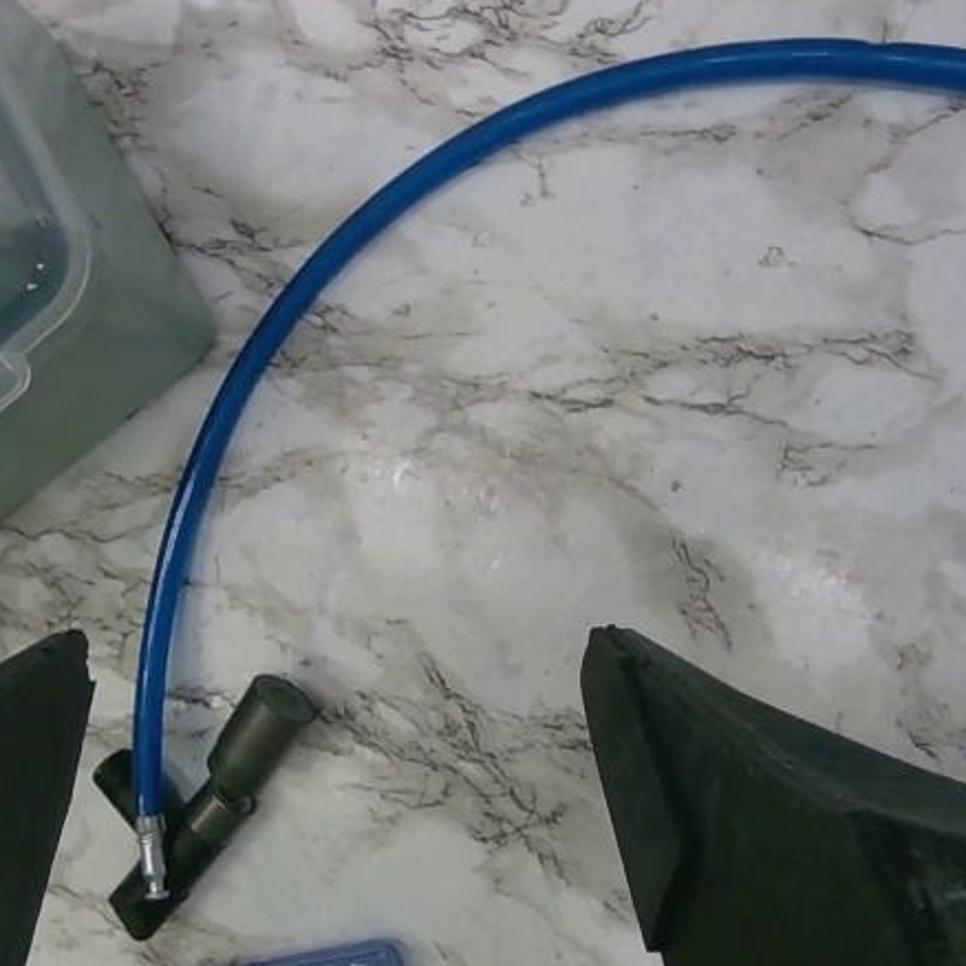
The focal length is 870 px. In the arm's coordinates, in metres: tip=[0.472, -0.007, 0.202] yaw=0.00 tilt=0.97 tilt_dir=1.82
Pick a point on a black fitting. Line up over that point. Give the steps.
Black fitting: pixel (272, 711)
Going straight down, the gripper lands at: (530, 615)
Error right in the image ≈ -0.091 m
Error up in the image ≈ -0.035 m
Image right, in the arm's axes = (cos(yaw), sin(yaw)) = (cos(0.00), sin(0.00)) = (1.000, 0.000)
Image up, in the arm's axes = (-sin(yaw), cos(yaw)) = (0.000, 1.000)
Move = error right × image right + error up × image up = -0.091 × (1.000, 0.000) + (-0.035) × (0.000, 1.000) = (-0.091, -0.035) m
Goal = tip + move = (0.472, -0.007) + (-0.091, -0.035) = (0.381, -0.042) m
Length of the move = √((-0.091)² + (-0.035)²) = 0.097 m
Already lined up (within 0.02 m)? 0.097 ≥ 0.02, so no
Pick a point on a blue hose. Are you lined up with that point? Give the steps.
Blue hose: pixel (953, 71)
Going straight down, the gripper lands at: (530, 615)
Error right in the image ≈ 0.142 m
Error up in the image ≈ 0.173 m
Image right, in the arm's axes = (cos(yaw), sin(yaw)) = (cos(0.00), sin(0.00)) = (1.000, 0.000)
Image up, in the arm's axes = (-sin(yaw), cos(yaw)) = (0.000, 1.000)
Move = error right × image right + error up × image up = 0.142 × (1.000, 0.000) + 0.173 × (0.000, 1.000) = (0.142, 0.173) m
Goal = tip + move = (0.472, -0.007) + (0.142, 0.173) = (0.614, 0.166) m
Length of the move = √(0.142² + 0.173²) = 0.224 m
Lined up (within 0.02 m)? 0.224 ≥ 0.02, so no
